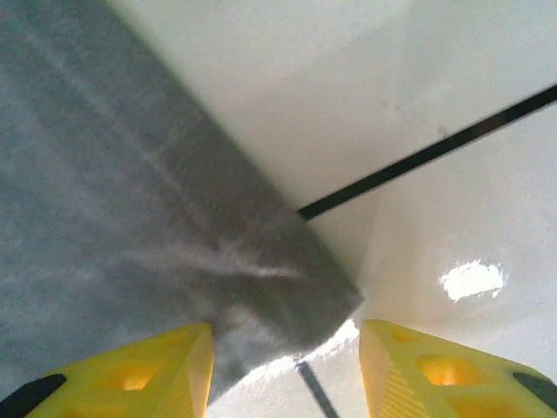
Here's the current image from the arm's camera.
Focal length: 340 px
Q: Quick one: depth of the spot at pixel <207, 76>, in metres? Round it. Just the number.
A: 0.09
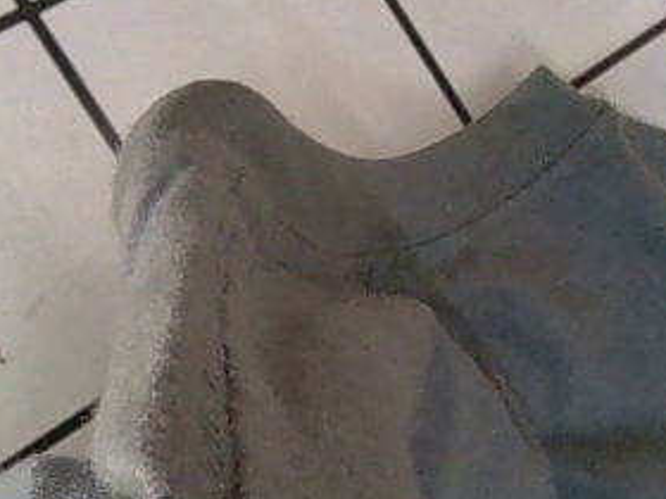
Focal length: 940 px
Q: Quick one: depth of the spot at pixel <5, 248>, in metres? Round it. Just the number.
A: 0.24
